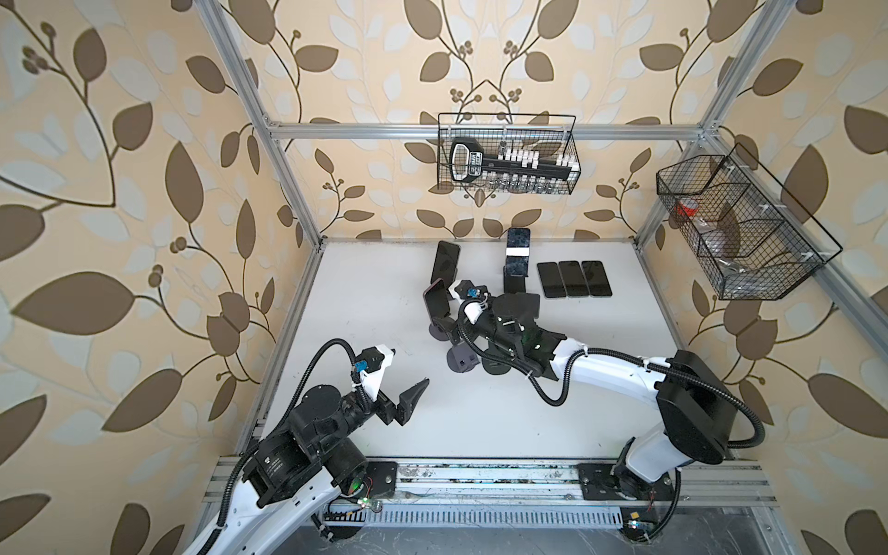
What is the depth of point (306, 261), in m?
1.241
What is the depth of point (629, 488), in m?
0.651
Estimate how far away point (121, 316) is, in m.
0.561
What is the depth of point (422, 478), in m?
0.765
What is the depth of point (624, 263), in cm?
117.2
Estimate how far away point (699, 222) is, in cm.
83.8
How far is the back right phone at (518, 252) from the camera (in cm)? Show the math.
True size ~ 15.4 cm
Edge pixels: (516, 277), (519, 227)
Size in pixels = sqrt((519 - 516)**2 + (277 - 227)**2) = 50 px
Focal length ~ 340 px
Distance from the camera = focal length * true size / size in pixels = 340 * 15.4 / 50 = 104.7 cm
